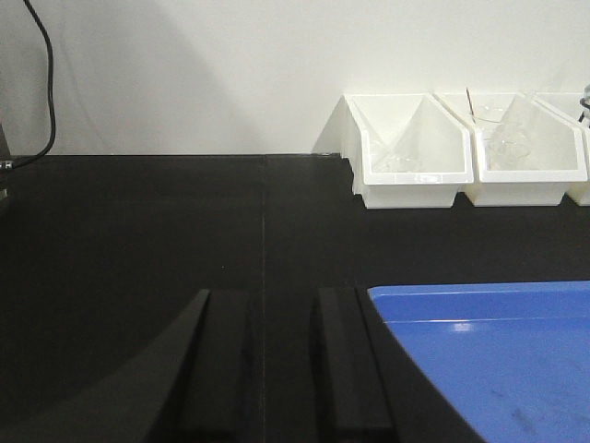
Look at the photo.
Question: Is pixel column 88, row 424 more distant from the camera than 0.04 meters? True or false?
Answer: True.

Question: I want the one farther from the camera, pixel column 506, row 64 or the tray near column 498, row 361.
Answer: Pixel column 506, row 64 is farther.

